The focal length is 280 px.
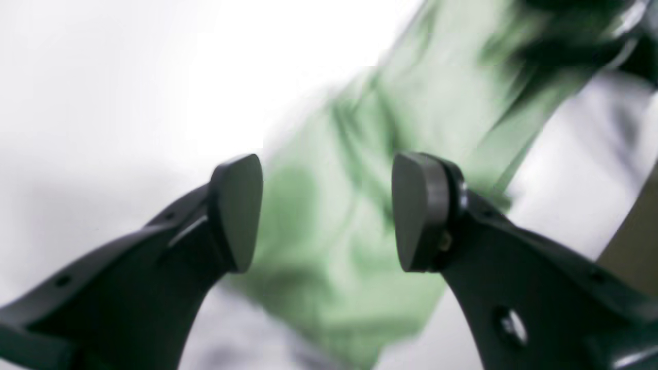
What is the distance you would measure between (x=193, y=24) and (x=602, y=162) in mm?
364

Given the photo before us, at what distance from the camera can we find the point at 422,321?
0.24 metres

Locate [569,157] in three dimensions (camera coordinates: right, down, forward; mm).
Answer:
(210, -27, 248)

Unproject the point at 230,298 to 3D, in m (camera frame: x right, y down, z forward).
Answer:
(-0.081, 0.086, 0.216)

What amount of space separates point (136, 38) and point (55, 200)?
0.13 meters

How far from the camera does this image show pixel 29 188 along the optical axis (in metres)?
0.19

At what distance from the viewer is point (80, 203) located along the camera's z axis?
0.649ft

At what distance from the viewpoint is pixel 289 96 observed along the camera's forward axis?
0.689 feet

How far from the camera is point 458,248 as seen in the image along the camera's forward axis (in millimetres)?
79

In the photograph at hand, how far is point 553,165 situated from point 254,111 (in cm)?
25.9

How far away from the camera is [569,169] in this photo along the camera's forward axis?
0.25m

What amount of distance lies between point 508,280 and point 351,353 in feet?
0.68

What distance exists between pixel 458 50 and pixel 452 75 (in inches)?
0.86

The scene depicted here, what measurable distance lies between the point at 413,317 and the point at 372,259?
63 millimetres

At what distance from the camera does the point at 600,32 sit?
0.764 ft

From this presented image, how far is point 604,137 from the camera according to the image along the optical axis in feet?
0.82

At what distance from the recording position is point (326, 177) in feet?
0.72

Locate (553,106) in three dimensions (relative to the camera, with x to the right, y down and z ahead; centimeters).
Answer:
(19.3, -7.2, 24.4)
